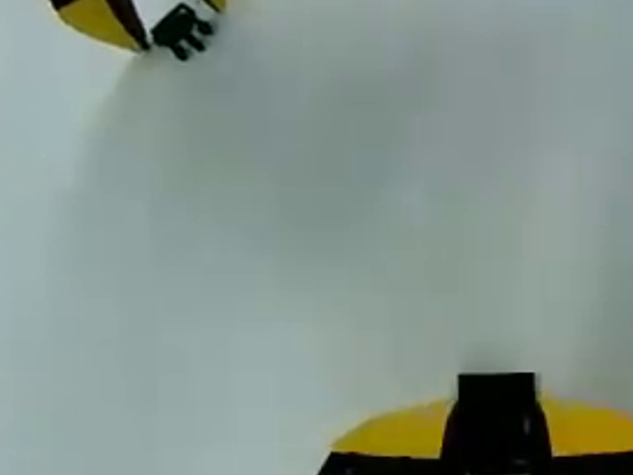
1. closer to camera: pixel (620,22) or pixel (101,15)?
Pixel (620,22)
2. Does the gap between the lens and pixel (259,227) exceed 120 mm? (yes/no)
Yes
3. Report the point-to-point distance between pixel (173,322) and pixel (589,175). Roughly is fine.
135 mm
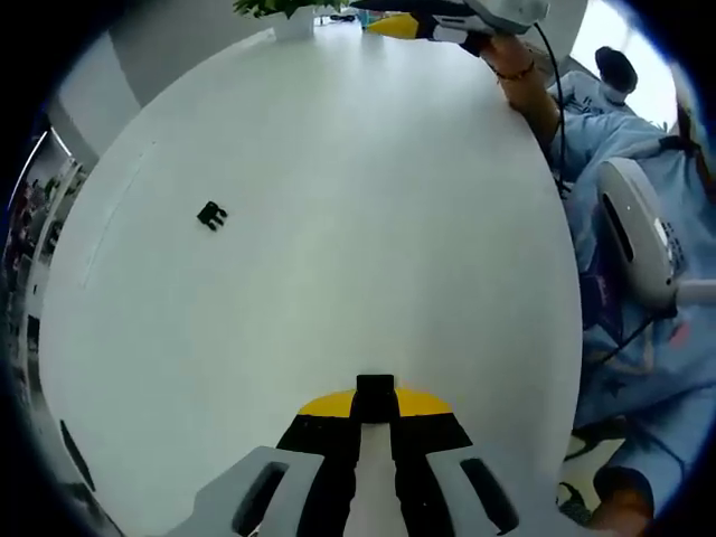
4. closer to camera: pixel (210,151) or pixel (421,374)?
Pixel (421,374)
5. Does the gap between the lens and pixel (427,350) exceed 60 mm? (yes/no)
Yes
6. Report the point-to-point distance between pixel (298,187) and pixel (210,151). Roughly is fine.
148 mm
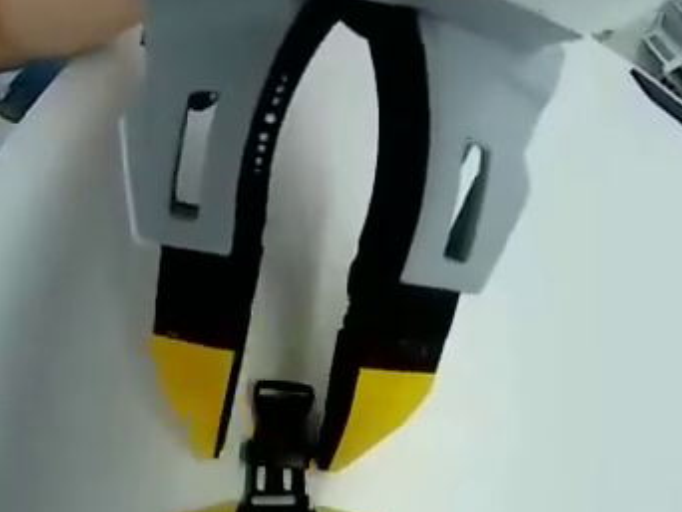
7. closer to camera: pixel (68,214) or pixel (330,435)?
Pixel (330,435)
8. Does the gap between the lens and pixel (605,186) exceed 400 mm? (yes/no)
No
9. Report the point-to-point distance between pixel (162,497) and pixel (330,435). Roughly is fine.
57 mm
